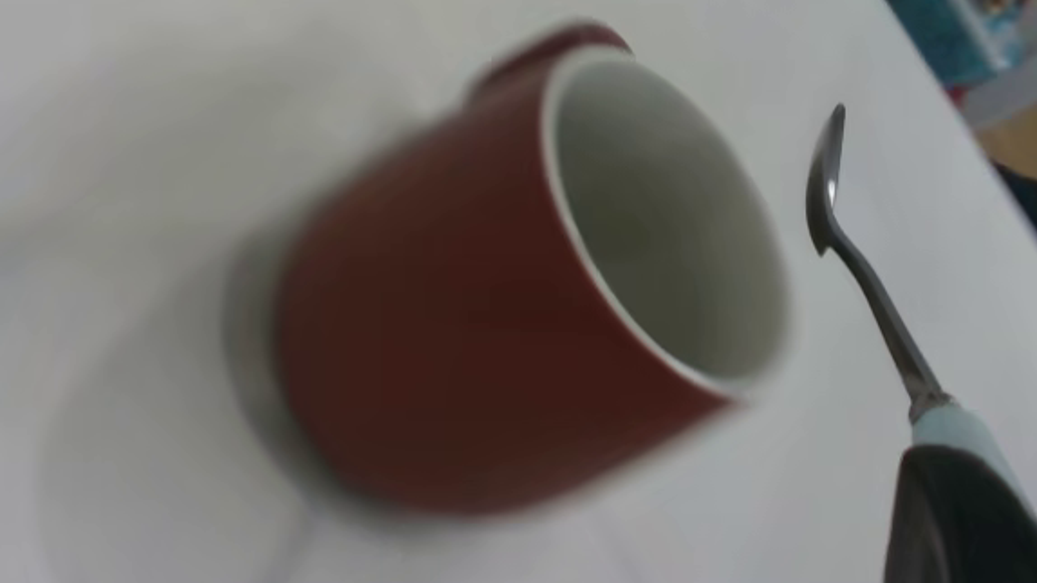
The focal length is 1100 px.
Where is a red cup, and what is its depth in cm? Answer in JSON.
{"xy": [544, 289], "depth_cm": 19.0}
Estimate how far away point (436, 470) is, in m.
0.225
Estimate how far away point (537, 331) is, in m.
0.194
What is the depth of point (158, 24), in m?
0.262
